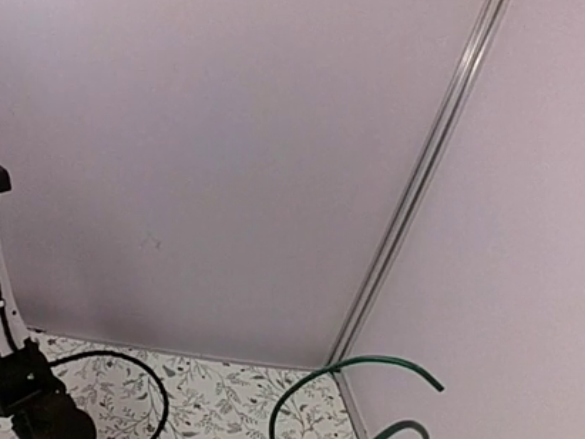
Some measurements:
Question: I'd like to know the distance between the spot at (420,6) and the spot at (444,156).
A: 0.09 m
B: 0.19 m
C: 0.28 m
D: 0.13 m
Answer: C: 0.28 m

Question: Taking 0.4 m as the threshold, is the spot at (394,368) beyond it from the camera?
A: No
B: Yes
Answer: B: Yes

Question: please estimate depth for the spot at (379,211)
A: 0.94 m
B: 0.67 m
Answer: A: 0.94 m

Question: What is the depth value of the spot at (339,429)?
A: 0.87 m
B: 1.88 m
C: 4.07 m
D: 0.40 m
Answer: A: 0.87 m

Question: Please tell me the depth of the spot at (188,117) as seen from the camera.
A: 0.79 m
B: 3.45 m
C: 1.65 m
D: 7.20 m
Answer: A: 0.79 m

